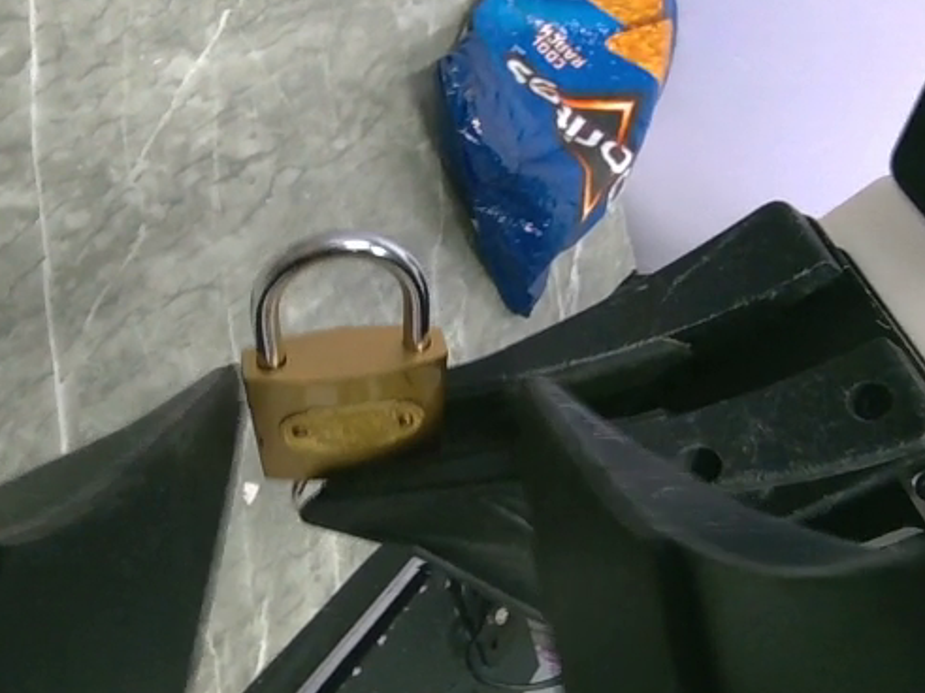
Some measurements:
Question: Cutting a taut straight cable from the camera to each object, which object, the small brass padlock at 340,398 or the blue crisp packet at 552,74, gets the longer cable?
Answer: the blue crisp packet

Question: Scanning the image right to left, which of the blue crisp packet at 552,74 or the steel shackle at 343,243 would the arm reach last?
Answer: the steel shackle

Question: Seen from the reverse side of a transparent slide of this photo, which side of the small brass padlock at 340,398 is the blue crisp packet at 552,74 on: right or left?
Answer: left

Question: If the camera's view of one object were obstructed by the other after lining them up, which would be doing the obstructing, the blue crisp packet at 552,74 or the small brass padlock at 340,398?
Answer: the small brass padlock

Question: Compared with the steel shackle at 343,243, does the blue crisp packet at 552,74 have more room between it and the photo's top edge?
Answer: no

